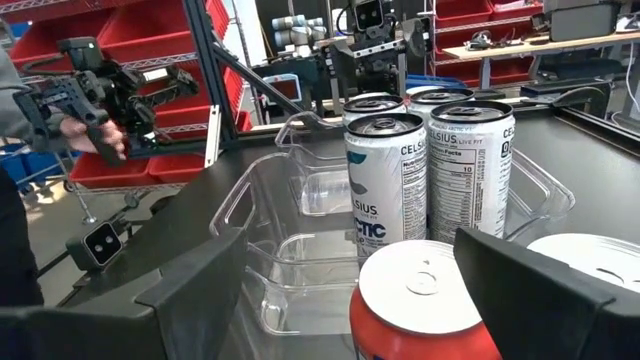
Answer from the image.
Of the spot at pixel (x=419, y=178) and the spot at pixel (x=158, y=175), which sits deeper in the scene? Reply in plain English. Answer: The spot at pixel (x=158, y=175) is farther.
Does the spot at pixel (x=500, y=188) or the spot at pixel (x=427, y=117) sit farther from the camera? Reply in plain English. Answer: The spot at pixel (x=427, y=117) lies farther out.
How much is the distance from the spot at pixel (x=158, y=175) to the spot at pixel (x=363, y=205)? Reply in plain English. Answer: Looks like 1.954 meters.
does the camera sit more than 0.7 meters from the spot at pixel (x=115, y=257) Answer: no
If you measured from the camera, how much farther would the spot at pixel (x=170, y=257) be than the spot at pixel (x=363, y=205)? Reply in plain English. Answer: The spot at pixel (x=170, y=257) sits 0.162 meters further back.
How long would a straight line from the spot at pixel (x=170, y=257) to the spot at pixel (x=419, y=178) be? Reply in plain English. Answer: About 0.320 meters, straight-line.
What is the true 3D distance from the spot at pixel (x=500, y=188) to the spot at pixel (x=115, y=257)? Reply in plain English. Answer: That's roughly 0.438 meters.
